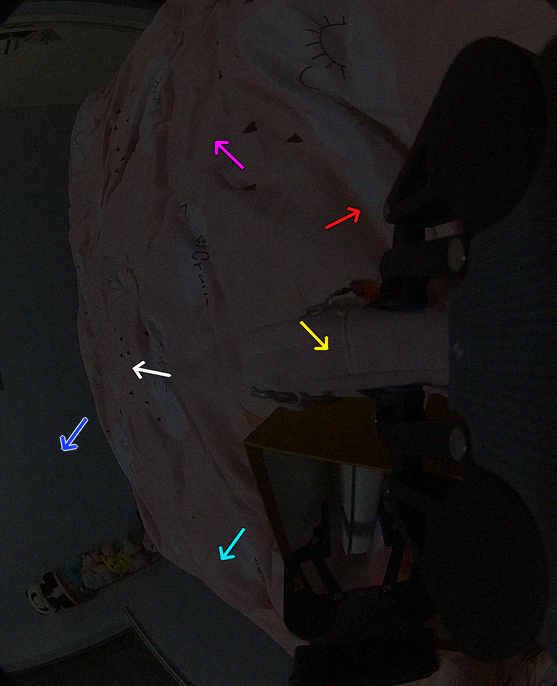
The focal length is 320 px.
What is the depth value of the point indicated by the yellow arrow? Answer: 108 mm
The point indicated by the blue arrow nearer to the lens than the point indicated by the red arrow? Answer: no
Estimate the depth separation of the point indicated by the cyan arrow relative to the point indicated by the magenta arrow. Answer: 250 mm
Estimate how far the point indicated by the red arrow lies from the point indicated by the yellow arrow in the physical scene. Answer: 157 mm
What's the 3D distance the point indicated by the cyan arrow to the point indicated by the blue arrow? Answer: 1643 mm
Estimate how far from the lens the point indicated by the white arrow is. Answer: 610 mm
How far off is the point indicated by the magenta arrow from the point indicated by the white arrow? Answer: 485 mm
